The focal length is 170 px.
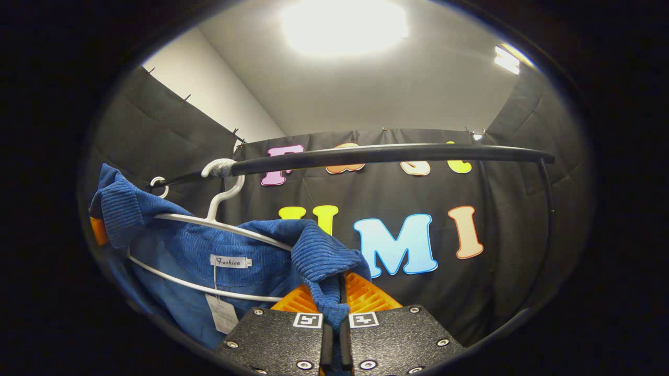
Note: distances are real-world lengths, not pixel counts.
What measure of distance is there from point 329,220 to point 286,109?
235.6cm

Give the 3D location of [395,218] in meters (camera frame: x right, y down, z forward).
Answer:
(0.260, 0.130, 0.679)

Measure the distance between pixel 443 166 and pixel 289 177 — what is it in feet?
2.87

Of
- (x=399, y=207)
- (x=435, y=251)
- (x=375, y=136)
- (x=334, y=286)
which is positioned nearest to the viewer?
(x=334, y=286)

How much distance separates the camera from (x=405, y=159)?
0.431 feet

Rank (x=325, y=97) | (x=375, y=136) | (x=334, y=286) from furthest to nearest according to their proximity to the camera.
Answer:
(x=325, y=97)
(x=375, y=136)
(x=334, y=286)

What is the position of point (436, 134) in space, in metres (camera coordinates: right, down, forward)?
(0.702, -0.456, 0.950)

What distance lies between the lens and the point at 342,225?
71.1cm

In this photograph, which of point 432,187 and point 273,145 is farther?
point 273,145

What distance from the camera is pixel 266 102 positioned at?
2087 mm

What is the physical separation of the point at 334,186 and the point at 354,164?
694mm

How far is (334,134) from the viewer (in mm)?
1067

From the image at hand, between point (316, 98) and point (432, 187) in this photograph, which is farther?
point (316, 98)

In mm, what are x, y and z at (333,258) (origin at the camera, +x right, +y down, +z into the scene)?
(-1, 56, 116)

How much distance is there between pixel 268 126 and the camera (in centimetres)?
242.5

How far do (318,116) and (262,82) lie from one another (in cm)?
113.0

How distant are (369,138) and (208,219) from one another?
40.11 inches

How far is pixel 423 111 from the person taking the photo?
2.03 meters

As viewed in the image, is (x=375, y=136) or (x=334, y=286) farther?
(x=375, y=136)

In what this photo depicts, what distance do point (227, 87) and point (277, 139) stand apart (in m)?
1.57

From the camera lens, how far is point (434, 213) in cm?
65.0

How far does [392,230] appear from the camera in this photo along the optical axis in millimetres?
651

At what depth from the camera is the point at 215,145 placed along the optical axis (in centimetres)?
94.9
